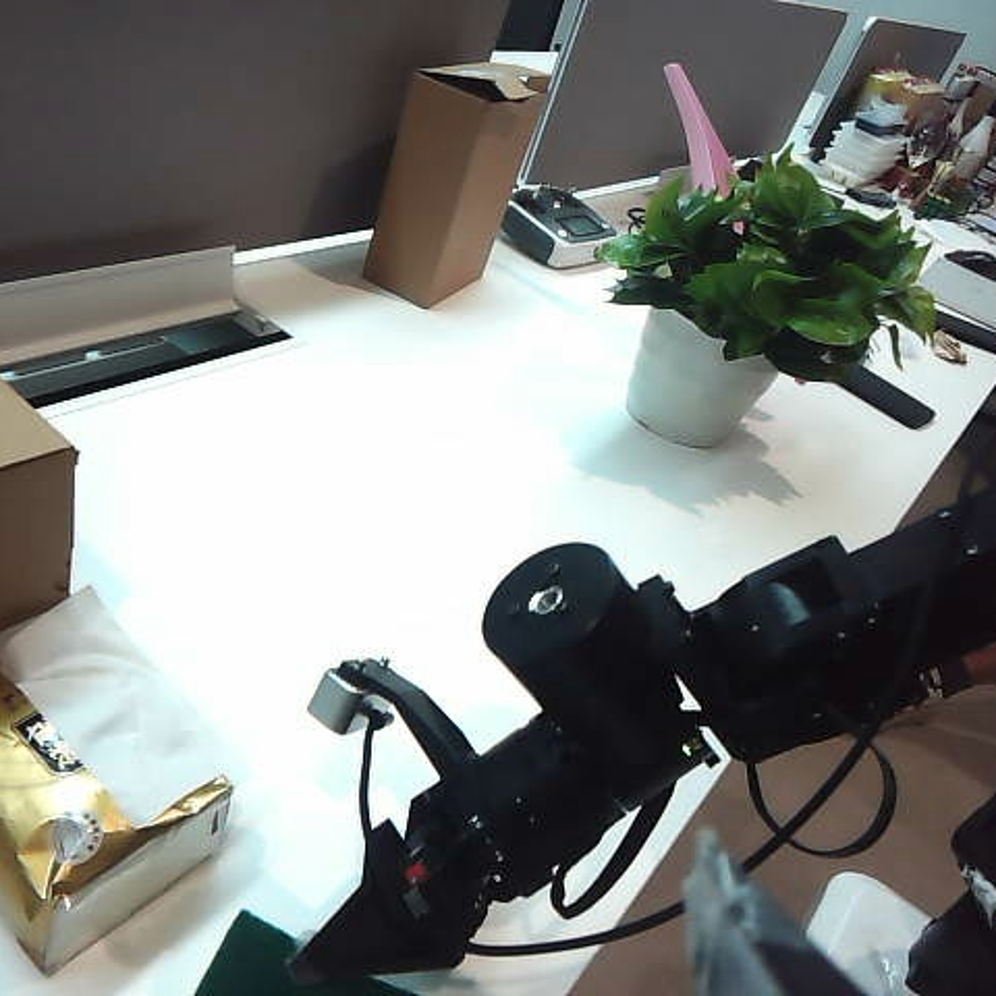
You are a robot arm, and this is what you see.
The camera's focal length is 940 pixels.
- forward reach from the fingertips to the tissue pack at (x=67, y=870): 0.213 meters.
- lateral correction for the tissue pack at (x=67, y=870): Left.
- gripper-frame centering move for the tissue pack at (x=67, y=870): Left 0.142 meters, down 0.258 meters.
